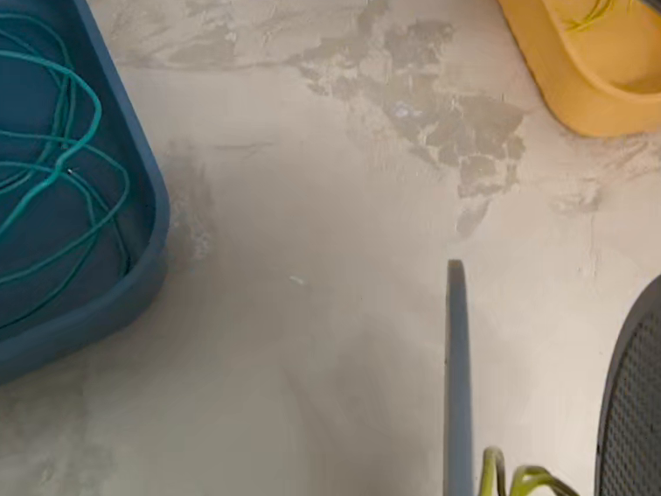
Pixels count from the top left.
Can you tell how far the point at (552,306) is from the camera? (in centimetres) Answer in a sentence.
Judging by eye, the point at (552,306) is 36.4 cm from the camera.
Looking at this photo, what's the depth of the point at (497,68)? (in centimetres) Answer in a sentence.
The distance between the lens and the point at (497,68) is 43.5 cm.
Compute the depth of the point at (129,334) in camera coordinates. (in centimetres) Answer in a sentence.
The camera sees the point at (129,334) at a depth of 34.8 cm.
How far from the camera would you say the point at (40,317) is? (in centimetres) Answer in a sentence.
Seen from the camera, the point at (40,317) lies at a depth of 34.5 cm.
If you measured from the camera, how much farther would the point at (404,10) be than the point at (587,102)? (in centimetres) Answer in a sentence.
The difference in camera distance, the point at (404,10) minus the point at (587,102), is 7.5 cm.
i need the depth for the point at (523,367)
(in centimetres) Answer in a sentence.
Relative to the camera, the point at (523,367) sits at a depth of 34.9 cm.
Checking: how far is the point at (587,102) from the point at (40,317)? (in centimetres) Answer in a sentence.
The 3D distance between the point at (587,102) and the point at (40,317) comes to 34.3 cm.
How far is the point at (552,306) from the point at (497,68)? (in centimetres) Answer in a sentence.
Measured point to point, the point at (552,306) and the point at (497,68) are 18.2 cm apart.
